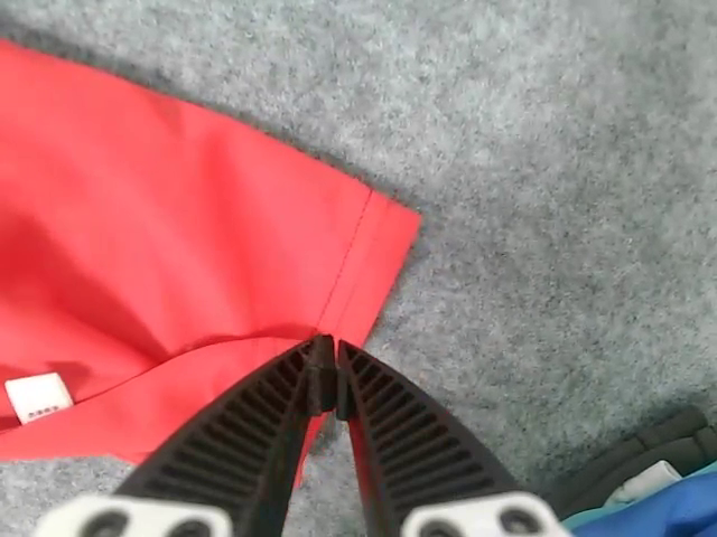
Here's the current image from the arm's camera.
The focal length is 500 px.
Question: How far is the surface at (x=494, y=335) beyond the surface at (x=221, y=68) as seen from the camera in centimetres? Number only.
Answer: 3.3

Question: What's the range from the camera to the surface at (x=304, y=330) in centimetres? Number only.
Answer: 17.0

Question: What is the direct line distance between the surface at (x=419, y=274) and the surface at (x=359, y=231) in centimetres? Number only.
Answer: 2.9

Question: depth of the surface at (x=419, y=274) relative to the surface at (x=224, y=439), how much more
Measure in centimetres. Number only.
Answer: 9.0

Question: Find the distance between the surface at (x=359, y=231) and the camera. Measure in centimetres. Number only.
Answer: 16.8

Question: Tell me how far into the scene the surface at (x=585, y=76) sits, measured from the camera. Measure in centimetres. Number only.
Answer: 16.9

